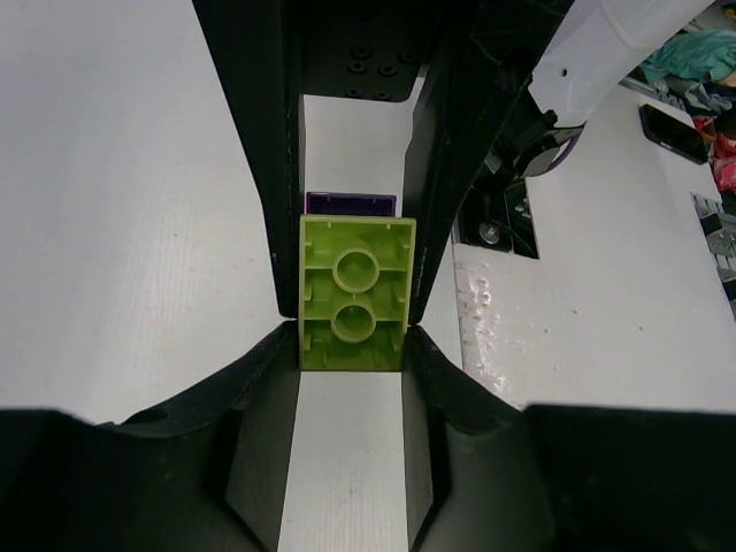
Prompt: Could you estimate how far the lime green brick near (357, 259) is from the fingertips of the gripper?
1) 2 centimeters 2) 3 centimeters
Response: 2)

